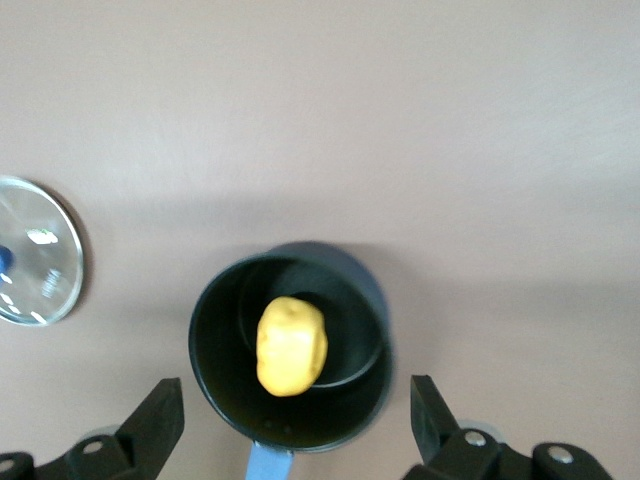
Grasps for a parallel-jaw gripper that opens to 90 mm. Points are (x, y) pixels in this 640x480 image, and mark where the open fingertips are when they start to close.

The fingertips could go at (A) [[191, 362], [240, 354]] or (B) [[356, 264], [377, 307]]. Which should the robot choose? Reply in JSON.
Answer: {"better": "A", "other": "finger_hits_object"}

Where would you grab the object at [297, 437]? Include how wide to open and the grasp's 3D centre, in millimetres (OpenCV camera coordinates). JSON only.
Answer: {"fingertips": [[324, 356], [385, 429]], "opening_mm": 82, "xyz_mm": [28, 130, 332]}

